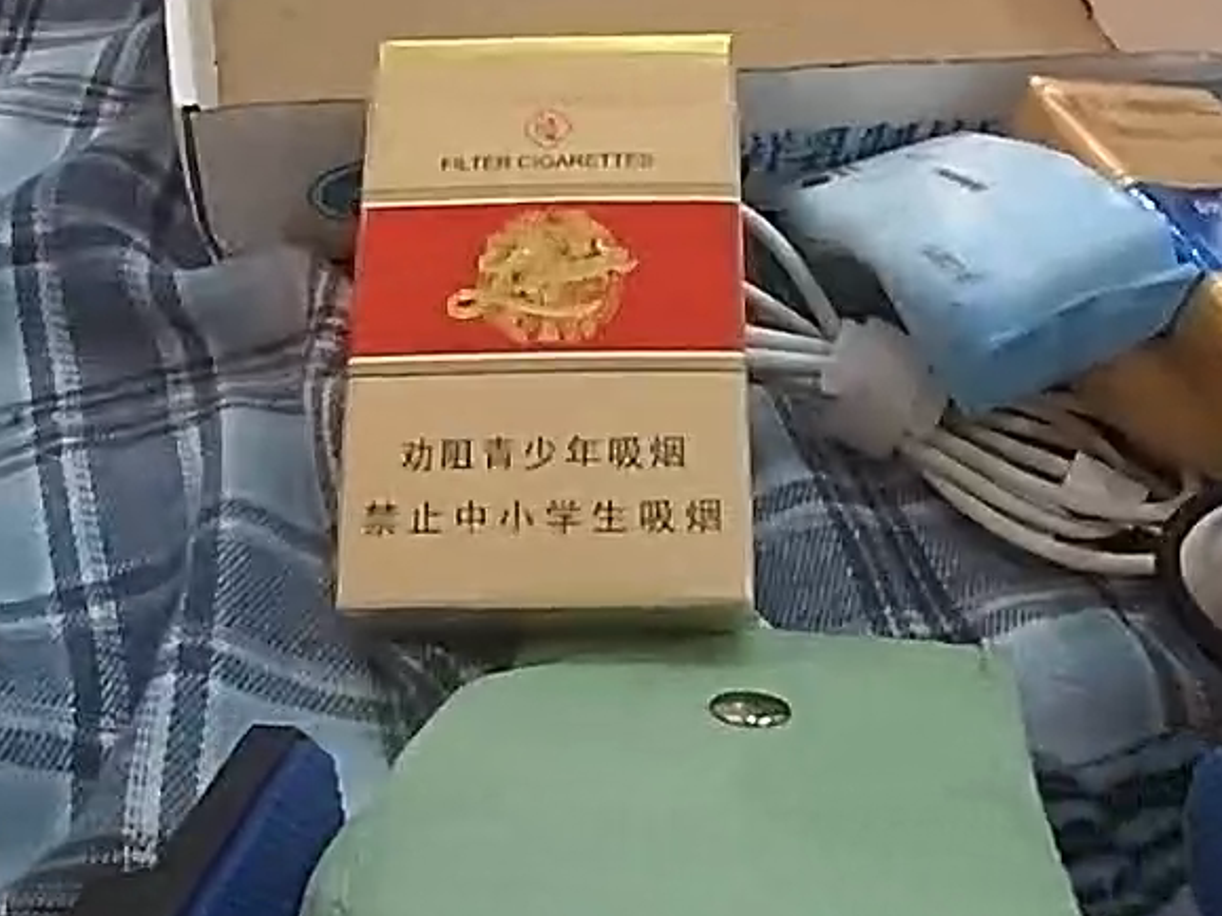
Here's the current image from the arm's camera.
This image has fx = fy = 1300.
Measure the width of the red-and-gold cigarette pack near (541, 450) from the image. (Unit: inches) A rough figure will do. Reply in plain English.
=> I'd say 2 inches.
